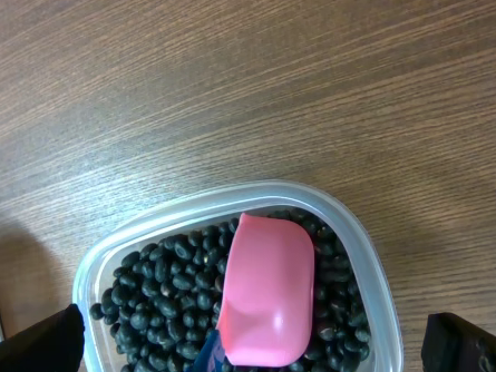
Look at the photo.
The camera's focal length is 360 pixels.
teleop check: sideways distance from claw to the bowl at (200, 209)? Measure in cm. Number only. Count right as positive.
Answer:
-2.9
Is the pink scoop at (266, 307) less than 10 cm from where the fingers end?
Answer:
Yes
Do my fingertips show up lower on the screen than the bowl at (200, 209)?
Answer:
Yes
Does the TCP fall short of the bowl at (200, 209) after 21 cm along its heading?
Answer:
No
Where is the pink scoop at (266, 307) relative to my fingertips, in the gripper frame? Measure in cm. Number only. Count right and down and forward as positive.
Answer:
[0.3, 3.8, 5.0]
